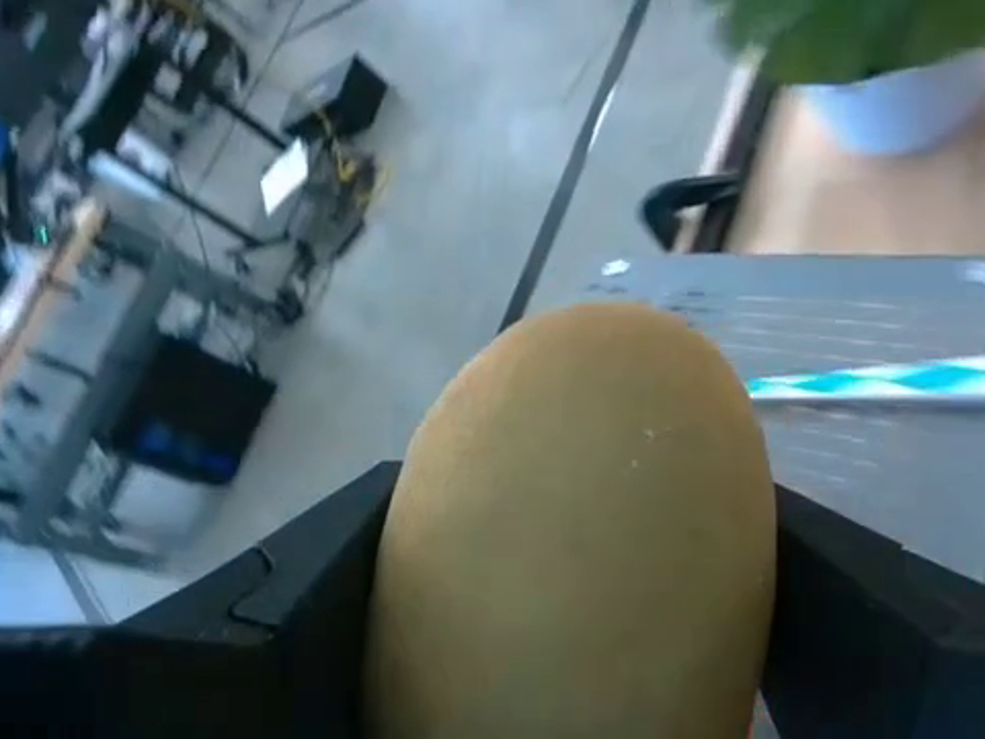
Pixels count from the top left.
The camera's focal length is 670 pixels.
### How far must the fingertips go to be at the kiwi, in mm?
39 millimetres

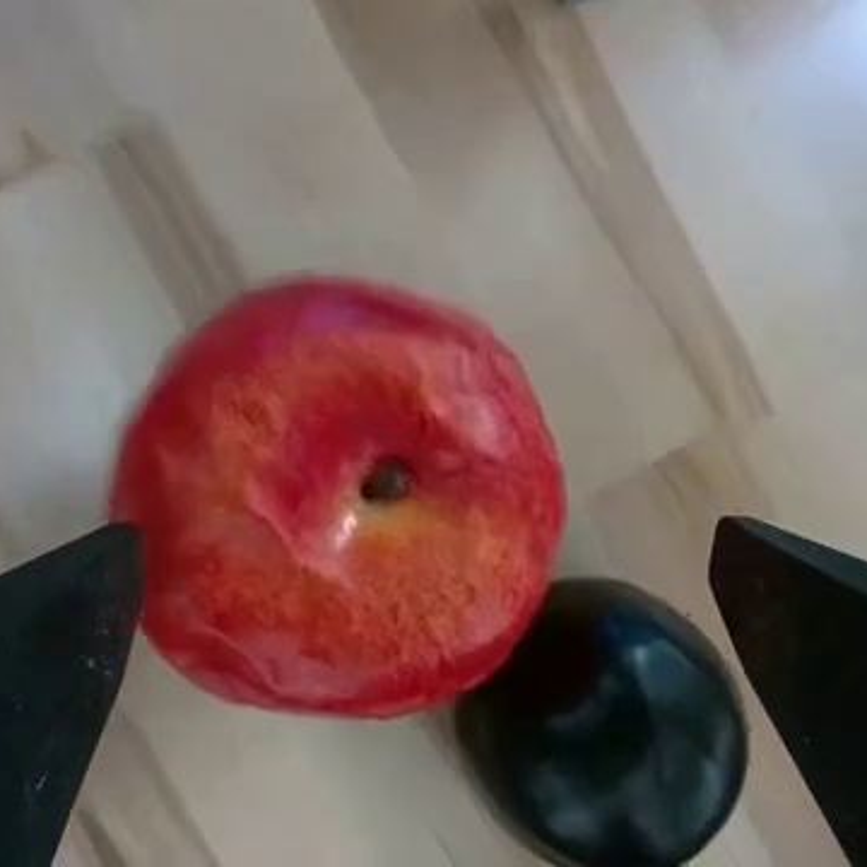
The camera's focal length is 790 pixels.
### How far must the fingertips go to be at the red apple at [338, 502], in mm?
19 millimetres

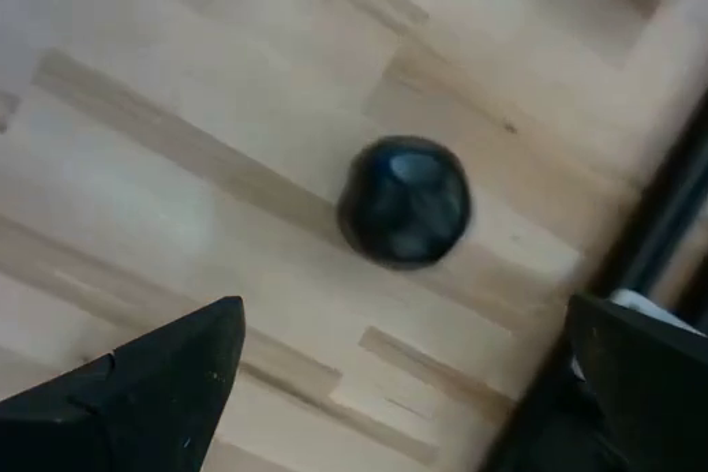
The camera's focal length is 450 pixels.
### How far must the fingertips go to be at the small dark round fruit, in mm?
73 millimetres

